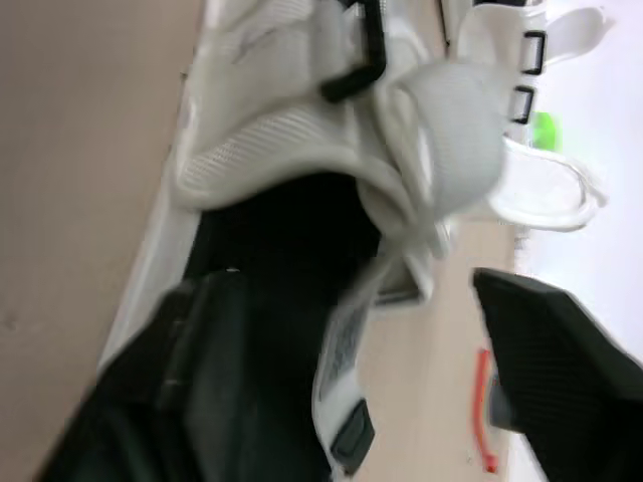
the point at (222, 73) depth value:
11.2 cm
Euclidean the point at (45, 91)–the point at (222, 73):
4.4 cm
straight-line distance the point at (36, 25) to the point at (264, 15):
5.6 cm
spatial distance the point at (79, 94) to the point at (247, 61):
4.3 cm
